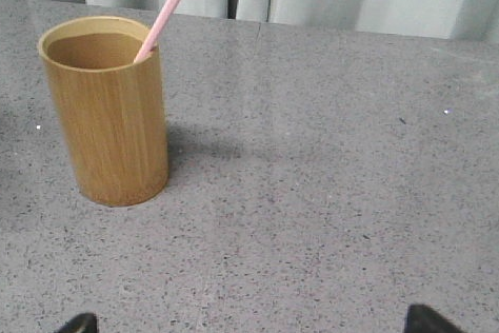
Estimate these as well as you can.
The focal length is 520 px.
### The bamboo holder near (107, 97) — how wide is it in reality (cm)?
approx. 7.6 centimetres

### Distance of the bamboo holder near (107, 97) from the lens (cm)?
approx. 35.5 centimetres

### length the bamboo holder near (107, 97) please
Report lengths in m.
approx. 0.147 metres

